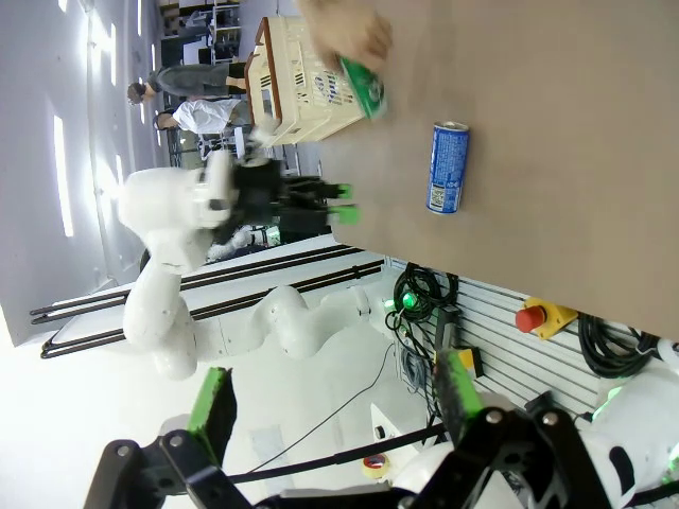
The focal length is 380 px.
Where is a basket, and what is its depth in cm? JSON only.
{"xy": [291, 87], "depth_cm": 72.8}
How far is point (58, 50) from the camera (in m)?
2.716
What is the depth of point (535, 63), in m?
0.366
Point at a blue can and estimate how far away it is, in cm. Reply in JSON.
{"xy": [451, 135], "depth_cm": 50.0}
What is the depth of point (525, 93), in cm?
39.7
